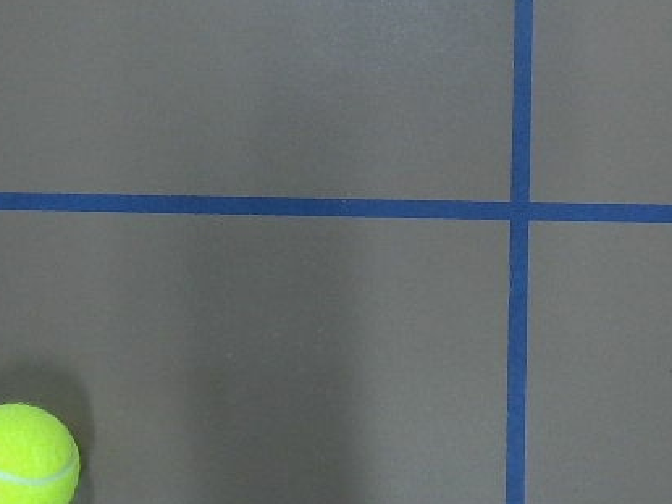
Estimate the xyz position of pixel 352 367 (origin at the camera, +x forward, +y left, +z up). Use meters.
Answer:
(0.410, -0.009, -0.063)

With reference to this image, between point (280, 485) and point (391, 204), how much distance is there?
0.166 metres

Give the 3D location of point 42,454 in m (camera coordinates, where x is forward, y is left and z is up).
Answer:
(0.371, 0.143, -0.099)

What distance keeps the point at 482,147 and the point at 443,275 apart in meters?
0.074

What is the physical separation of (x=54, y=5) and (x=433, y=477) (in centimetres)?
34.3

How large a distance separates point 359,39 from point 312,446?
228mm

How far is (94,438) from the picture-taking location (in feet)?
1.385

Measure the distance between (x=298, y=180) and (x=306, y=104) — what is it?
0.043 meters

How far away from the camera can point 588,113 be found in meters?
0.403

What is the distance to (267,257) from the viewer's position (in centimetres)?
41.7

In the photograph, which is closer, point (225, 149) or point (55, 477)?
point (55, 477)

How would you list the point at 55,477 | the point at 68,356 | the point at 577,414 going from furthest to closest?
the point at 68,356 → the point at 577,414 → the point at 55,477

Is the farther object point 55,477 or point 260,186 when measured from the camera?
point 260,186

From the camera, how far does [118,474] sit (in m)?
0.420

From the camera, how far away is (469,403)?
0.404 meters

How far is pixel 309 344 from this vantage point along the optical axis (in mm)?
413

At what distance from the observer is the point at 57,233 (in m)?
0.429

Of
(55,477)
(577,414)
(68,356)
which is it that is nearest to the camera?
(55,477)

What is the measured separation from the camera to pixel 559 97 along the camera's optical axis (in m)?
0.404

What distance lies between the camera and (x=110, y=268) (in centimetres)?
42.5

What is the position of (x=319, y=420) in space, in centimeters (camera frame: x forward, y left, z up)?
(41.1, 0.9, -9.2)

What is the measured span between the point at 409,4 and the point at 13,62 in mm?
230
